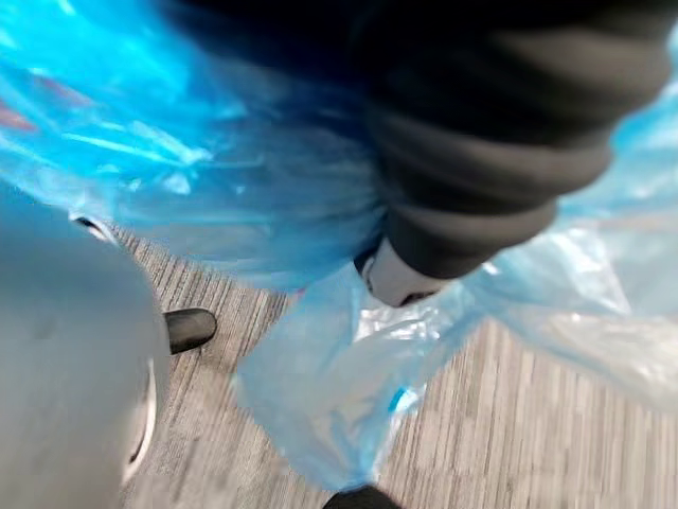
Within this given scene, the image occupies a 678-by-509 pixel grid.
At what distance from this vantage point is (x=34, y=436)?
4.98 inches

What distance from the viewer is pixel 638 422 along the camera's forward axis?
1.052m

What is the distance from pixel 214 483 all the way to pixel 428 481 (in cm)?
43.6

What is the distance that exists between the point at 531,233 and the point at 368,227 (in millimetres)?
36

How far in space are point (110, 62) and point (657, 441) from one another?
165.2cm

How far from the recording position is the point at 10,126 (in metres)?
0.070

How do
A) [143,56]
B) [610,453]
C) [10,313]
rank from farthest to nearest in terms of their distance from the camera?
[610,453], [10,313], [143,56]

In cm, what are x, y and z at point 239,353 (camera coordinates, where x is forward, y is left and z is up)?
(58.3, 19.7, -16.4)

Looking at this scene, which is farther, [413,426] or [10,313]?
[413,426]

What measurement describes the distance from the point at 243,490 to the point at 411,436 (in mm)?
346

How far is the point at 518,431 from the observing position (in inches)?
32.15

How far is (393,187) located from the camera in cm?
6.4

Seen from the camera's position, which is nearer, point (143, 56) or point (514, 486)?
point (143, 56)

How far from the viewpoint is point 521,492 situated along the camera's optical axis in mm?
790

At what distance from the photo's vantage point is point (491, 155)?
6.2 centimetres

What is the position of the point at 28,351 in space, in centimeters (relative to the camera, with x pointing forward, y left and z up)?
(12.9, 13.0, -3.6)

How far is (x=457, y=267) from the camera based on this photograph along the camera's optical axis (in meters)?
0.067

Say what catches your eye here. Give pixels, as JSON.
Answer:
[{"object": "blue plastic bag", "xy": [318, 391]}]
